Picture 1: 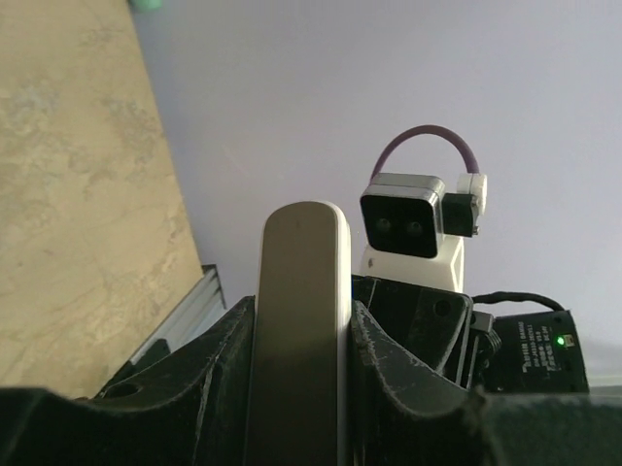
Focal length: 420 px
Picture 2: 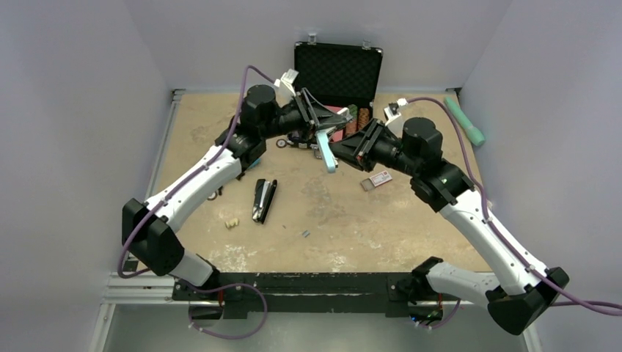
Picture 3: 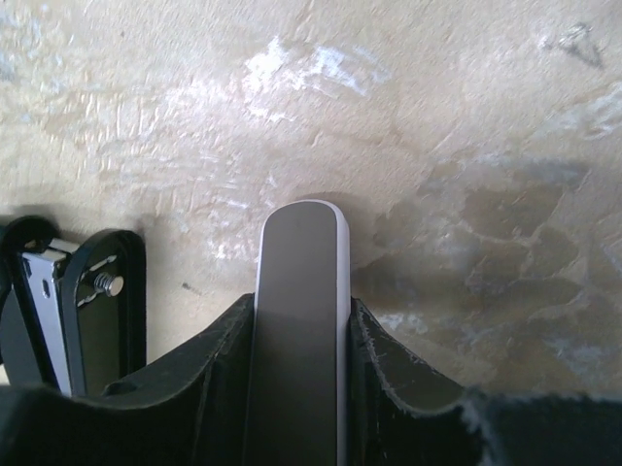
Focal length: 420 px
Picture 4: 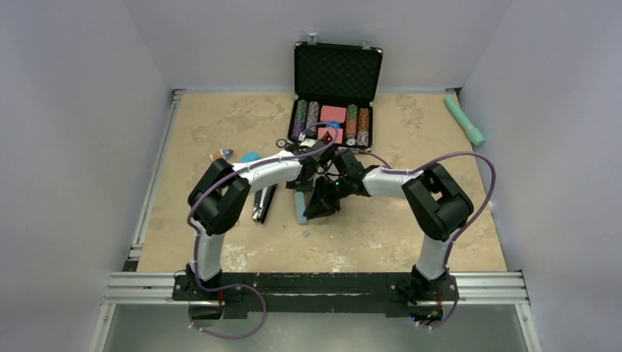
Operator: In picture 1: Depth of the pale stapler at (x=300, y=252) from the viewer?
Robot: about 12.2 centimeters
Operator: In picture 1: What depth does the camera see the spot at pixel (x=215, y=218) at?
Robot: about 77.1 centimeters
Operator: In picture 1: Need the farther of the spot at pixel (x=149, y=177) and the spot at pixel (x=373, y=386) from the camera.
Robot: the spot at pixel (x=149, y=177)
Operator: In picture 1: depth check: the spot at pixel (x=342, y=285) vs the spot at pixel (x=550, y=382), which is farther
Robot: the spot at pixel (x=550, y=382)
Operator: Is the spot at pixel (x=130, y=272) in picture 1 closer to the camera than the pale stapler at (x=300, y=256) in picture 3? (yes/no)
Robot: no
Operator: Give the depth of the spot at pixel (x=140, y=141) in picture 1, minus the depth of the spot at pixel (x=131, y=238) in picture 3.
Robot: 47.0 centimeters
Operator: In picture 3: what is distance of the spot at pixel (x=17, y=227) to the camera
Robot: about 15.7 centimeters
